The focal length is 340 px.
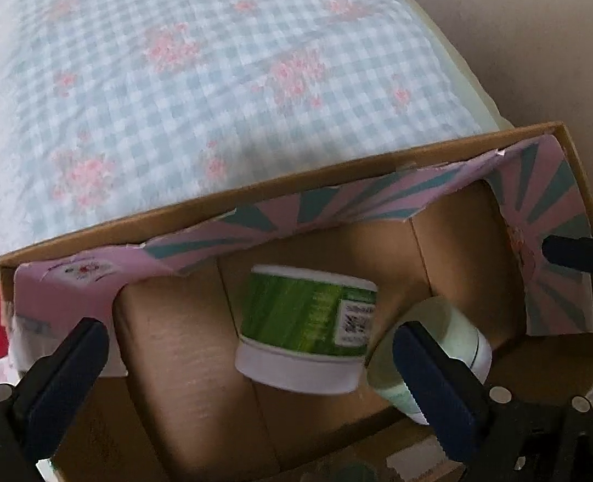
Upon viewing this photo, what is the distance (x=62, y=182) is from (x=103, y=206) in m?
0.040

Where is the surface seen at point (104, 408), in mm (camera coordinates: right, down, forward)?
(-103, 95, 149)

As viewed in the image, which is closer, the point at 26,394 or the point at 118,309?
the point at 26,394

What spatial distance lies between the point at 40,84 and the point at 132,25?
3.68 inches

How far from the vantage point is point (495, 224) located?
231 millimetres

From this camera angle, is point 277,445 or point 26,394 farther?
point 277,445

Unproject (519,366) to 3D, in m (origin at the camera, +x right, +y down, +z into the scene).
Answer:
(0.166, 0.092, 0.196)

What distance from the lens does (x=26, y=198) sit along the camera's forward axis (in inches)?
7.23

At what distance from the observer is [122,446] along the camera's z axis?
0.148m

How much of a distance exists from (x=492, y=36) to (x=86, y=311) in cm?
55.3

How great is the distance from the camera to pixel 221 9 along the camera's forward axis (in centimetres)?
23.1

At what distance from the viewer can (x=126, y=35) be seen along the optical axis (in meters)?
0.214

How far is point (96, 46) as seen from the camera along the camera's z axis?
0.686 feet

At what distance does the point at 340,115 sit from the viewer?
0.741ft

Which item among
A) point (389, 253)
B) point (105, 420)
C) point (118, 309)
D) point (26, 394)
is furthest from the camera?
point (389, 253)

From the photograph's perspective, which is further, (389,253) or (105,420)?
(389,253)

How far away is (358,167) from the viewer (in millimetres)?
124

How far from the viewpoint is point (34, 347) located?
0.107 m

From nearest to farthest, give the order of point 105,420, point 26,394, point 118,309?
point 26,394
point 105,420
point 118,309

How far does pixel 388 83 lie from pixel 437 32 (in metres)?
0.111

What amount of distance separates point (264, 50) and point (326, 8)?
0.080 m

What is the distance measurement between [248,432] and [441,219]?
18.9cm

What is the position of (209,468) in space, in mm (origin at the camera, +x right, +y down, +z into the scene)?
(-51, 148, 178)
